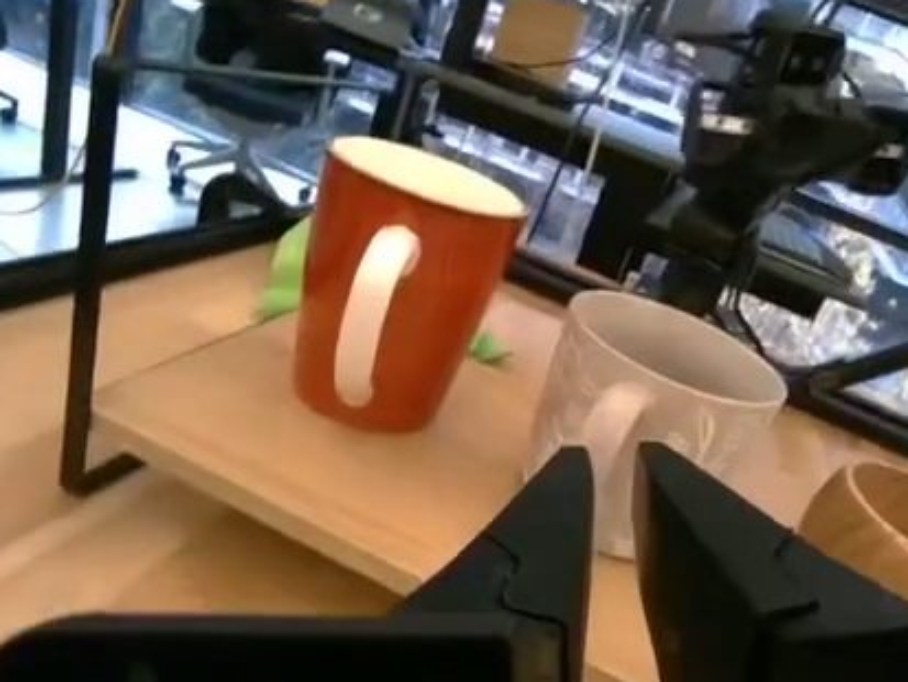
**Say the move that gets the fingers lined up with the handle seen at (392, 251). Reply in plain English.**
Shift 0.064 m left and 0.003 m up.

**How far is the wooden cup seen at (876, 542) beyond where the jaws currently end, along the gripper axis? Reply in plain English.**
0.161 m in the pointing direction.

**how much left or right till im lined up with the wooden cup seen at (876, 542)
Reply in plain English.**
I'd say 0.135 m right.

